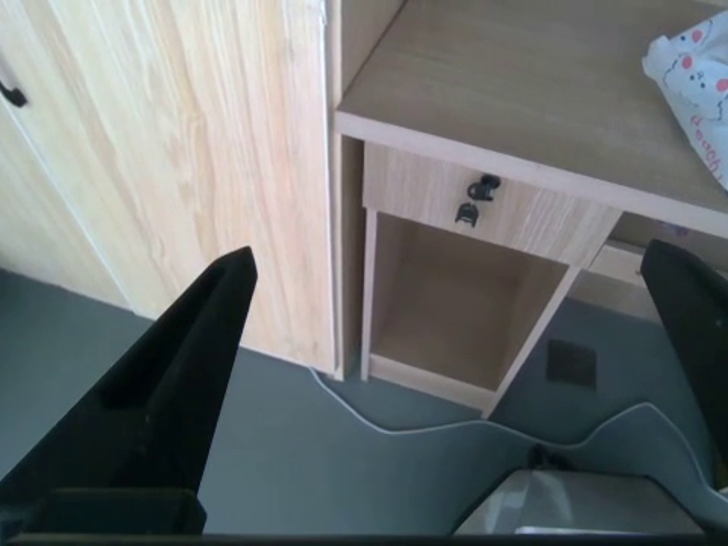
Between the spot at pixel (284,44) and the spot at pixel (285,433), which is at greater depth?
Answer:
the spot at pixel (285,433)
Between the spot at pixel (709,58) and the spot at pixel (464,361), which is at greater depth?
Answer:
the spot at pixel (464,361)
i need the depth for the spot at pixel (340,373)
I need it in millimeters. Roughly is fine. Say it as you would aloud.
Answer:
one thousand thirty-two millimetres
